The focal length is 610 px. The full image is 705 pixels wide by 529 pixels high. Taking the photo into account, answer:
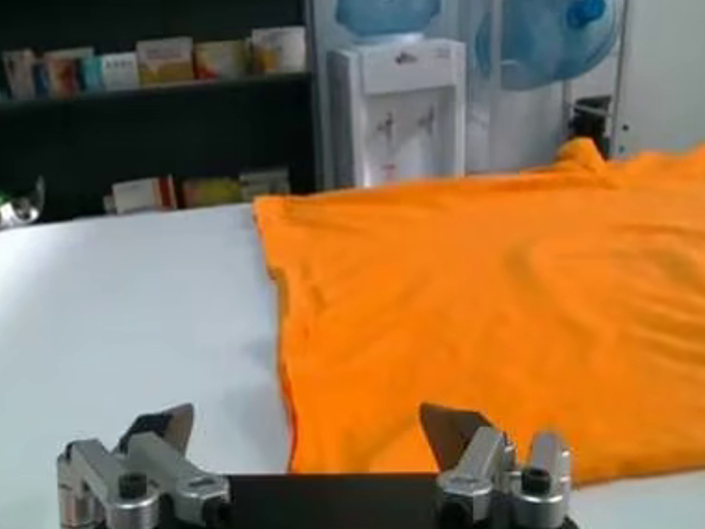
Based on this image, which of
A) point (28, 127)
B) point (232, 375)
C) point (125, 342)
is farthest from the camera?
point (28, 127)

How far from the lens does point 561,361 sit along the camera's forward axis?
1.099ft

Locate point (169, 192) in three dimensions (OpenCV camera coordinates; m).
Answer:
(-0.558, -0.220, 1.808)

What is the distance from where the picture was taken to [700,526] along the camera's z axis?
0.756ft

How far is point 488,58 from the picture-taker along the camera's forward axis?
1680 millimetres

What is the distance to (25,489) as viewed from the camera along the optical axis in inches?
9.95

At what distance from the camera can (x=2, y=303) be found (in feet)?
1.430

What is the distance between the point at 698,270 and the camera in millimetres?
424

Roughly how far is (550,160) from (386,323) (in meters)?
1.881

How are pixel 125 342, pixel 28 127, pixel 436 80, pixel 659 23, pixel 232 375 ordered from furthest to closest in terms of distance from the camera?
1. pixel 659 23
2. pixel 28 127
3. pixel 436 80
4. pixel 125 342
5. pixel 232 375

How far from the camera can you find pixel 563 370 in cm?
32.6

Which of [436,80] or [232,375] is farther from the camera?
[436,80]

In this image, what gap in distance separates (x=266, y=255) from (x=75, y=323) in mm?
157

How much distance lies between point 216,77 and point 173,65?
0.401 feet

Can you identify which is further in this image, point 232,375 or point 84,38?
point 84,38

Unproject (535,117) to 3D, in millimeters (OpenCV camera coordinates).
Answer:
(584, -473, 2051)

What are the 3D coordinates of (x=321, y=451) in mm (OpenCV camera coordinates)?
(-14, 84, 271)

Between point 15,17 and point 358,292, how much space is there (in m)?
1.710

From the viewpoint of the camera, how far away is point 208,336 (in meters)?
0.375

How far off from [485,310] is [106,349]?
0.237 m

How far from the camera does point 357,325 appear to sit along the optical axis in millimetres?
378

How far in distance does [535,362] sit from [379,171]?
4.386ft

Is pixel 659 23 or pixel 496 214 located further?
pixel 659 23
